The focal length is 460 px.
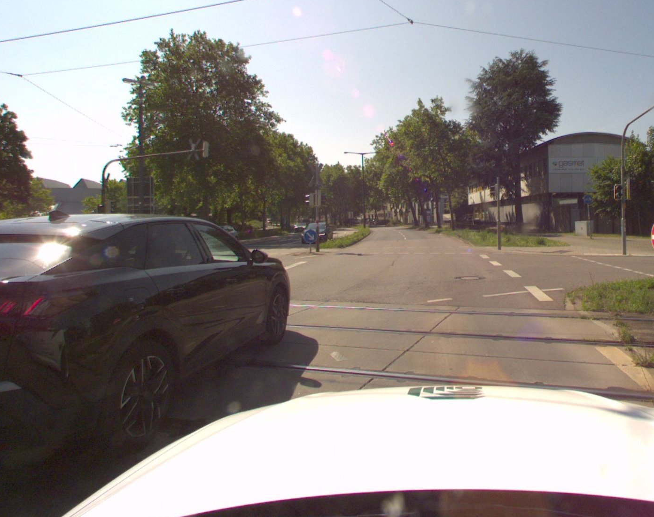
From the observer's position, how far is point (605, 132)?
38871 millimetres

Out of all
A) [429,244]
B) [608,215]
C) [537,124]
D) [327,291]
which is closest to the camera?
[327,291]

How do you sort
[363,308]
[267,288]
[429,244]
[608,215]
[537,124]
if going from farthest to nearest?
1. [537,124]
2. [608,215]
3. [429,244]
4. [363,308]
5. [267,288]

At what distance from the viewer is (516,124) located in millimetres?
39417

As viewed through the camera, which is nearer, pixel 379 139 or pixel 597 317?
pixel 597 317

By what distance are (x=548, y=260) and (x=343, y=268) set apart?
277 inches

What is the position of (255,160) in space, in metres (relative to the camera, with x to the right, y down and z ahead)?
(-6.16, -9.00, 44.38)

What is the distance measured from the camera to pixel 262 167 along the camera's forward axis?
44.7m

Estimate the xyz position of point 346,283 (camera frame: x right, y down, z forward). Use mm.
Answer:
(523, 557, 10923)

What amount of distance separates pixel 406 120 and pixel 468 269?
104ft

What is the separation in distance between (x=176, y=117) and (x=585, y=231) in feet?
108

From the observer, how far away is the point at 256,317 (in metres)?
5.70

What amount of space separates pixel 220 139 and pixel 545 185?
29952 mm

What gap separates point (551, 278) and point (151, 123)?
130 feet

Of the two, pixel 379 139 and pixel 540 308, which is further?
pixel 379 139

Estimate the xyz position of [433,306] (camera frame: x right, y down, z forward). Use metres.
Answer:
(1.87, 0.84, 7.80)

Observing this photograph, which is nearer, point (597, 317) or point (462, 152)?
point (597, 317)

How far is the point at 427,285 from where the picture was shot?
9.86 m

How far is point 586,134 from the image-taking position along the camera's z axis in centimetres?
3939

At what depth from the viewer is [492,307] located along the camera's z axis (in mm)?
7293

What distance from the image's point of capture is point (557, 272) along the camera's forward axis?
11.1 meters

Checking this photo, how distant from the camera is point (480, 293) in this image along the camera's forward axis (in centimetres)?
855

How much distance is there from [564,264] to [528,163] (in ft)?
104
